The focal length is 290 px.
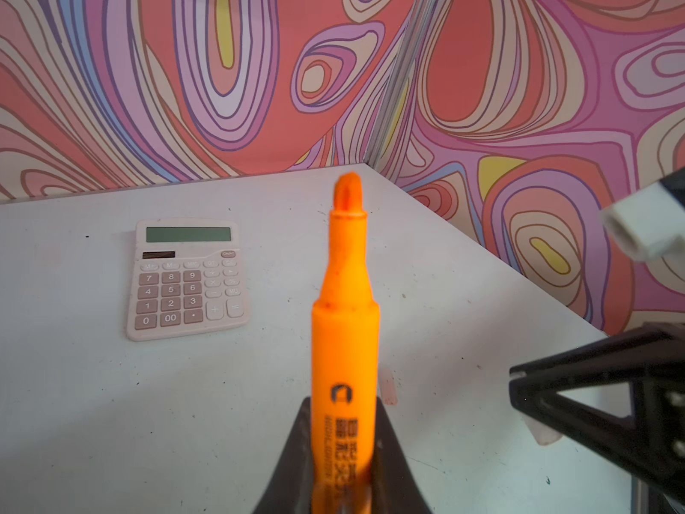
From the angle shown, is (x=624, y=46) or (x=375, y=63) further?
(x=375, y=63)

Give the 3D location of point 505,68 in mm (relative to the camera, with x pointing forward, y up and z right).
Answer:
(601, 369, 342)

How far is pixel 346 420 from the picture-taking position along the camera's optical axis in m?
0.06

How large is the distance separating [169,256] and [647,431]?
41.6 cm

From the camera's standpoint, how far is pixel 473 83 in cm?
65.1

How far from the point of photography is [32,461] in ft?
0.67

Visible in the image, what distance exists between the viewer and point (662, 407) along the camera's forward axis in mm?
137

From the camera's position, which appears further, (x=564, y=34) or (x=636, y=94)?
(x=564, y=34)

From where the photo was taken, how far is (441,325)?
436 millimetres

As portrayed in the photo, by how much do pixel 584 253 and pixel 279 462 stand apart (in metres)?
0.73

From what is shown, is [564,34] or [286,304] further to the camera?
[564,34]

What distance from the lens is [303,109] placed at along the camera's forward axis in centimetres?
64.0

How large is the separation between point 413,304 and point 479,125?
1.508ft

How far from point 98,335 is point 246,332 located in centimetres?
13.9

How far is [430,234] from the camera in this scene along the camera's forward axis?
2.076ft

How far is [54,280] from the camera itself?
1.005ft

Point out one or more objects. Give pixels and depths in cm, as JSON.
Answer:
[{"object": "tabletop", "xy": [34, 401], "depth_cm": 22.9}, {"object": "orange pen", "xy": [345, 311], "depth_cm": 6.2}, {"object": "calculator", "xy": [186, 277], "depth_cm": 33.2}]

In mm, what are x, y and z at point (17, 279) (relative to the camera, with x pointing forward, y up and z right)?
(296, -22, -340)
